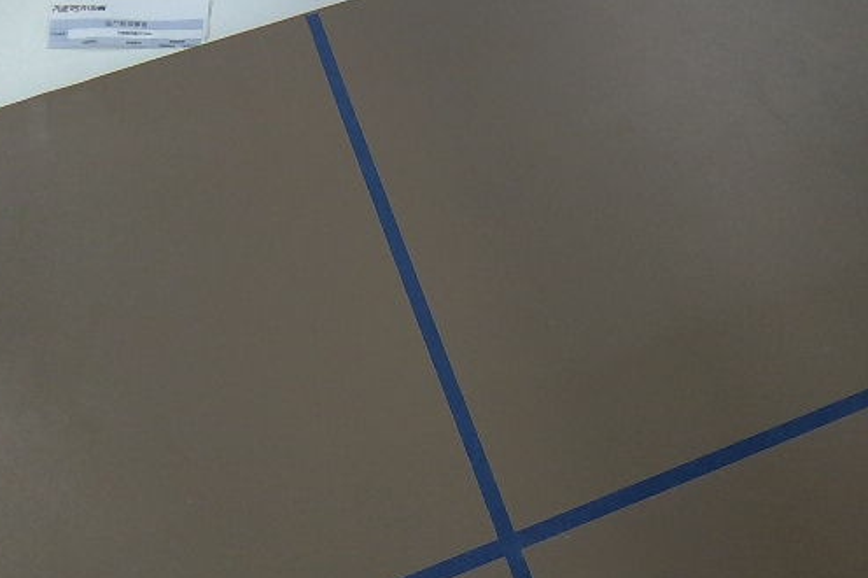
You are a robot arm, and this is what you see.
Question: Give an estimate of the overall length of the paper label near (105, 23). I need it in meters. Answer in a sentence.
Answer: The span of the paper label near (105, 23) along its longest direction is 0.139 m.

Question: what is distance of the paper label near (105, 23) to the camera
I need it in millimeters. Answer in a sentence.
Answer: Seen from the camera, the paper label near (105, 23) lies at a depth of 718 mm.

